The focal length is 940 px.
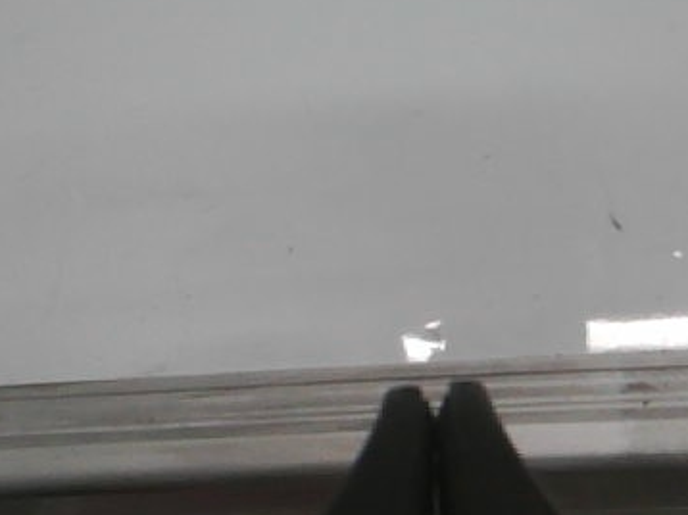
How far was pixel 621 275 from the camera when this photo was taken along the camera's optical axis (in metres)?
0.18

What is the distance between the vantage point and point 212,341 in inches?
7.46

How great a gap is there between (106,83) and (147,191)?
0.02m

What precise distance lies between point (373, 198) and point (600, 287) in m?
0.05

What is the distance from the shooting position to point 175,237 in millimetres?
194

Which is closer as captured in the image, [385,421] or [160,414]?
[385,421]

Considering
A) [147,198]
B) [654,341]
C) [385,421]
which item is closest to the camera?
[385,421]

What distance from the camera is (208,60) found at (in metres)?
0.19

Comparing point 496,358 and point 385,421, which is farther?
point 496,358

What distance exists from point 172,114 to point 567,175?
0.264 ft

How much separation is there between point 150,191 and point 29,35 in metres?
0.04

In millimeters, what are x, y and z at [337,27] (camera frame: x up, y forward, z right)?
(46, 187, -1)

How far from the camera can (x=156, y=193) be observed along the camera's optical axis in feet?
0.64

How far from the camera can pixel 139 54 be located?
0.635ft

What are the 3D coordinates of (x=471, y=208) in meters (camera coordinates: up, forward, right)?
(0.010, 0.184, 0.025)

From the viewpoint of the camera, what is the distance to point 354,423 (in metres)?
0.18

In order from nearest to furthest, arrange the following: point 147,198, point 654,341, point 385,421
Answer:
point 385,421 → point 654,341 → point 147,198

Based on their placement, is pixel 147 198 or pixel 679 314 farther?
pixel 147 198

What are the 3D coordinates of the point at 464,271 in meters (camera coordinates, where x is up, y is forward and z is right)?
(-0.003, 0.182, 0.023)

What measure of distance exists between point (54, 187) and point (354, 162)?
62 mm

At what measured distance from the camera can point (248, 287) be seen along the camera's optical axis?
191 millimetres

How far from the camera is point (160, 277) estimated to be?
19.4 centimetres
